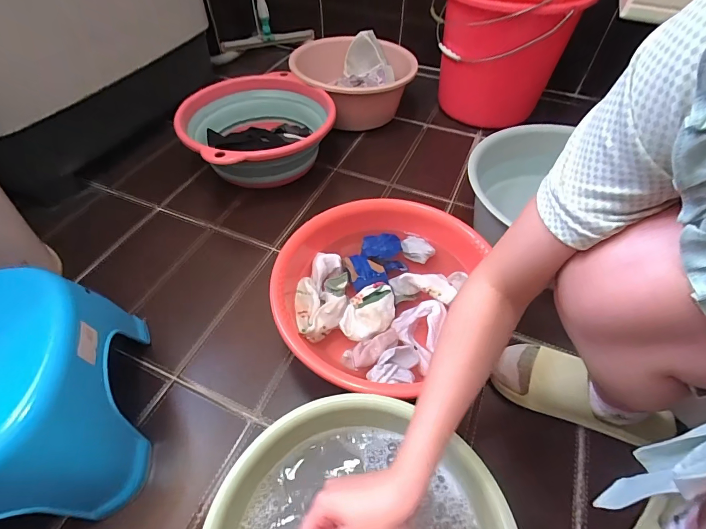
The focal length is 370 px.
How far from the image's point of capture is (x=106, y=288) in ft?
2.937

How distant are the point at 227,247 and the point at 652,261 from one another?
686mm

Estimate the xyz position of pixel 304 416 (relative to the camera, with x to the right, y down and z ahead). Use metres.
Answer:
(-0.058, 0.180, 0.436)

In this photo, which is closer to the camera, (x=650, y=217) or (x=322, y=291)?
(x=650, y=217)

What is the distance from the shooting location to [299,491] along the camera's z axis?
0.436 meters

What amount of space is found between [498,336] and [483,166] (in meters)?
0.540

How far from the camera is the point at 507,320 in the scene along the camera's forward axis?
0.355 m

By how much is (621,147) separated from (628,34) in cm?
118.6

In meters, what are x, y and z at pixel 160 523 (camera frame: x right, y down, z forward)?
(-0.286, 0.385, 0.546)

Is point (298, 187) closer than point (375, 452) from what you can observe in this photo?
No

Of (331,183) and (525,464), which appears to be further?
(331,183)

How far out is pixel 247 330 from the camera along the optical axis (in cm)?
66.7

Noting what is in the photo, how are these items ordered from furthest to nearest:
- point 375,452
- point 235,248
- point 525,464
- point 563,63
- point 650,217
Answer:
point 563,63 > point 235,248 > point 525,464 > point 375,452 > point 650,217

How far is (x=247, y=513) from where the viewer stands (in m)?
0.412

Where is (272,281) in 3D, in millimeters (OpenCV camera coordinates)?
(-121, 26, 550)

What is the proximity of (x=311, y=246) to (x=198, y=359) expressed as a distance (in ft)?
0.882

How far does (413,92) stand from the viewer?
4.058 ft

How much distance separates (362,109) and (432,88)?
426 millimetres

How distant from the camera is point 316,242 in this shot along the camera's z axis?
0.667 meters

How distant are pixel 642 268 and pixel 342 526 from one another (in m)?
0.319

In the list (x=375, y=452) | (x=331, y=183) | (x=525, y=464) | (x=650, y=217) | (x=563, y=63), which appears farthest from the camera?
(x=563, y=63)

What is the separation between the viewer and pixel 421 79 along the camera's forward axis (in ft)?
3.983

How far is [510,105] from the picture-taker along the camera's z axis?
1.035 metres
